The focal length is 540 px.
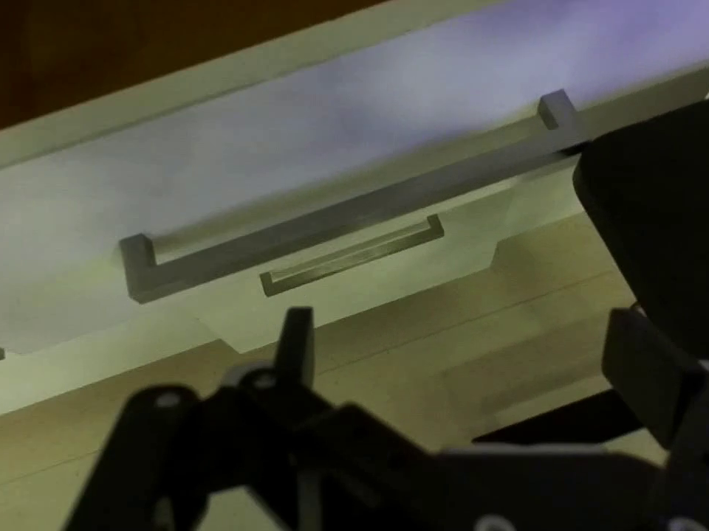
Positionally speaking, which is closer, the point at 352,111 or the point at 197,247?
the point at 352,111

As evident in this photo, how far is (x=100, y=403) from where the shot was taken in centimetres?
98.6

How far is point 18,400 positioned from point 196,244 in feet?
2.82

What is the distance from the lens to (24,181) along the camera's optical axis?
214 millimetres

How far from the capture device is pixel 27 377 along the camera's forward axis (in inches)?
34.09

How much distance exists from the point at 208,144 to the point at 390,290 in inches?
23.74

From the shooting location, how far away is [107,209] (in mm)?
244

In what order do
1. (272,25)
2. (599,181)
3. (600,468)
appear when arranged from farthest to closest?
(272,25) → (599,181) → (600,468)

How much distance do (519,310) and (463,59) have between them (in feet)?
2.47

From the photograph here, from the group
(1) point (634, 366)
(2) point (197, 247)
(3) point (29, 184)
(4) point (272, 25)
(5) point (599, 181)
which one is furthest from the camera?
(4) point (272, 25)

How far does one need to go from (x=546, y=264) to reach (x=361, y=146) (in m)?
0.77

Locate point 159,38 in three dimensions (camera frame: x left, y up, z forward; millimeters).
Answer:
(144, 168, 401)

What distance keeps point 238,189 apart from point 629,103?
0.730 ft

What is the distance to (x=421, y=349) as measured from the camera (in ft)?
3.02

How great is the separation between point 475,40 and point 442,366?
2.409 feet

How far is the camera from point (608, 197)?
24.7cm

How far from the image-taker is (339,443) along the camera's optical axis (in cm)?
8.9

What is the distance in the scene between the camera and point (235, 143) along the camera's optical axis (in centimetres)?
23.4

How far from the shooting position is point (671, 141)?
0.840 ft

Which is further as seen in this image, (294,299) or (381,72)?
(294,299)

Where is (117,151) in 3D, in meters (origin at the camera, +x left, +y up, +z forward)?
(0.095, 0.046, 0.217)

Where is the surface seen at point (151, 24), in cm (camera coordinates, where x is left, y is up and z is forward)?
(15.1, 18.0, 40.6)

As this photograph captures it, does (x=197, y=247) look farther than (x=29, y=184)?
Yes
